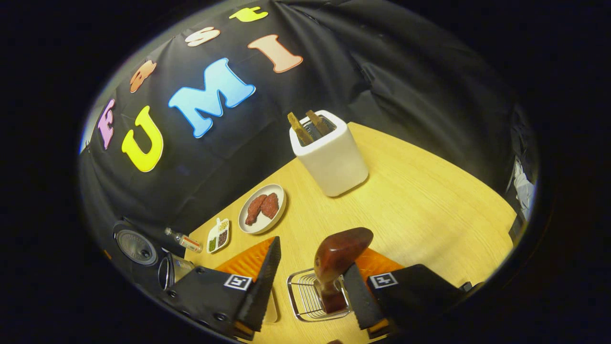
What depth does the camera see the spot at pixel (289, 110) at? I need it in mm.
Around 664 mm
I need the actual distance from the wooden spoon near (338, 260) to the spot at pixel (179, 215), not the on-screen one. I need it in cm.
Around 100.6 cm
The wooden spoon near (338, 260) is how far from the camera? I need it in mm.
Around 86 mm
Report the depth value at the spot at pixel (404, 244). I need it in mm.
Around 192 mm
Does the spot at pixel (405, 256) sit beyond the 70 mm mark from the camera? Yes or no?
Yes
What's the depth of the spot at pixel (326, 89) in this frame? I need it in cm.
Around 67.0 cm
